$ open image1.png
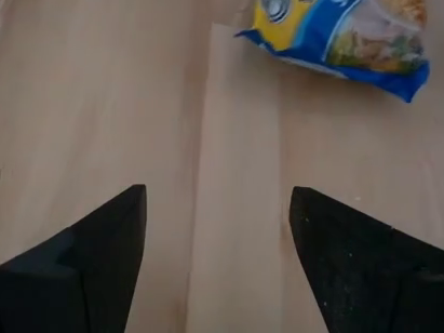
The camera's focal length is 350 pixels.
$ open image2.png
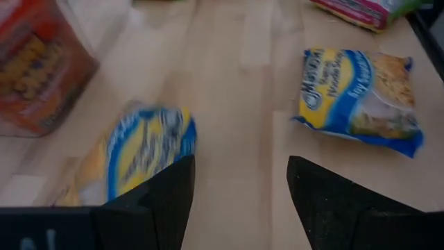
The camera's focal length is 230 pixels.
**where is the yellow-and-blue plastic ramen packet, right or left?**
Right.

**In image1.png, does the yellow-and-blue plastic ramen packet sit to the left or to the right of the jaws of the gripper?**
Right.

